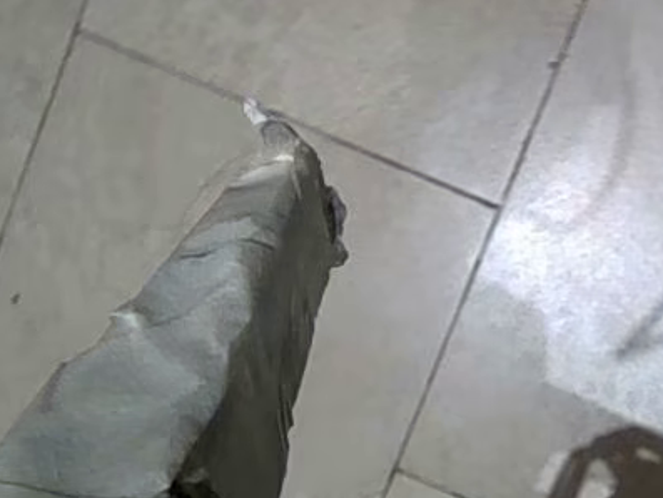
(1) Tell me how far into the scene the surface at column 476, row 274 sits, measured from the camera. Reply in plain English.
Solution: That's 80.4 centimetres.
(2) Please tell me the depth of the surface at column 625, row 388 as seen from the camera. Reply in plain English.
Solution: Maybe 77.4 centimetres.
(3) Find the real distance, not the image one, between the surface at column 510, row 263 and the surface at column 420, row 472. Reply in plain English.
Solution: roughly 17.3 centimetres
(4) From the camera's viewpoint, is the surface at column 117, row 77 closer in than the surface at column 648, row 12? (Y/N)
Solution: N
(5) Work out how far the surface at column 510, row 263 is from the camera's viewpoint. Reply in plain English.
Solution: I'd estimate 79.7 centimetres.
